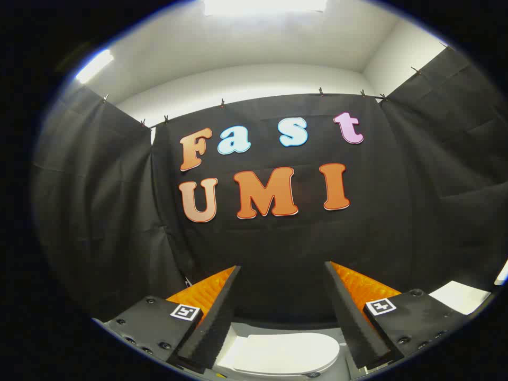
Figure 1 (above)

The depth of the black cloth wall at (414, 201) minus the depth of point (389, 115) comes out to -210 millimeters.
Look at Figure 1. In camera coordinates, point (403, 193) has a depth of 869 millimeters.
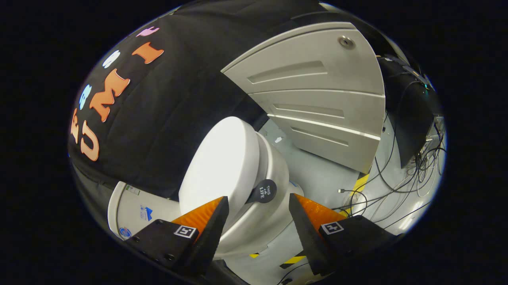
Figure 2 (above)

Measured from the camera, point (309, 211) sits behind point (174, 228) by 40 millimeters.
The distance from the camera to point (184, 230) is 63 millimeters.
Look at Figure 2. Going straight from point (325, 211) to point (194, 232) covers 114 millimeters.
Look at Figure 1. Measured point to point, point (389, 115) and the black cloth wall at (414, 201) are 899 millimeters apart.
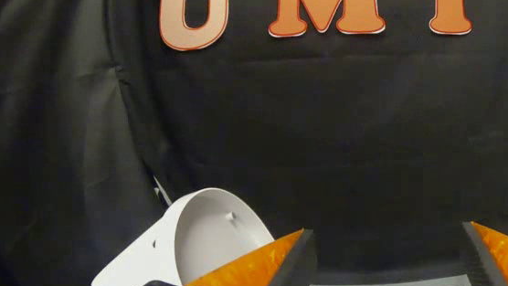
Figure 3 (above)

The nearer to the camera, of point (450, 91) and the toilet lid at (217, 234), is the toilet lid at (217, 234).
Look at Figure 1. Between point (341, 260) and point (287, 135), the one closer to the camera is point (341, 260).
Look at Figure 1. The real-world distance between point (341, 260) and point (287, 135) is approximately 1019 millimeters.
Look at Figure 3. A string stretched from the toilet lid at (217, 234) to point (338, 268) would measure 815 millimeters.
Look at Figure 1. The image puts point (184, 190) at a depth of 1244 millimeters.
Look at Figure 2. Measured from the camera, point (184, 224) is 79 millimeters away.
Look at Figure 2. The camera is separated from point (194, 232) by 64 millimeters.
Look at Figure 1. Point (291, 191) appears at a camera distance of 1041 millimeters.
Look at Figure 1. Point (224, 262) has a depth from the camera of 1100 millimeters.
